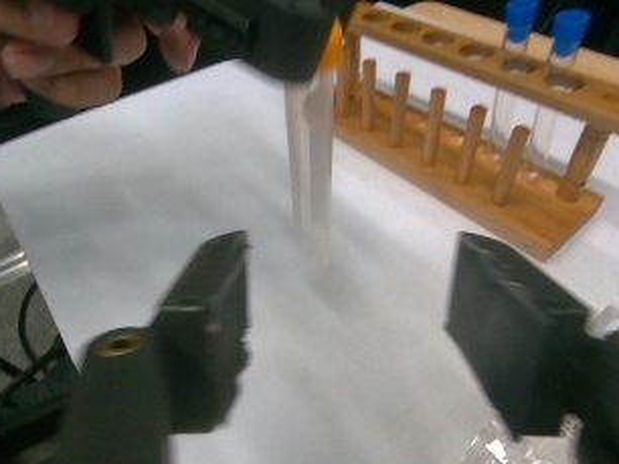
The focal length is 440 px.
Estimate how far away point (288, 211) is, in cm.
32.0
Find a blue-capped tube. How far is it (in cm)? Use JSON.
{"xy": [571, 25], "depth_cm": 23.1}
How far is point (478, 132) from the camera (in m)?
0.273
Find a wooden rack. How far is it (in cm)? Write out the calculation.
Location: (535, 213)
Edge pixels: (454, 208), (503, 60)
Span in the image = sqrt((503 - 454)^2 + (208 - 60)^2) = 156 px
True span ≈ 9.8 cm
Distance = focal length * true span / span in the image = 440 * 9.8 / 156 = 27.6 cm
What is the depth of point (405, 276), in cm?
27.3
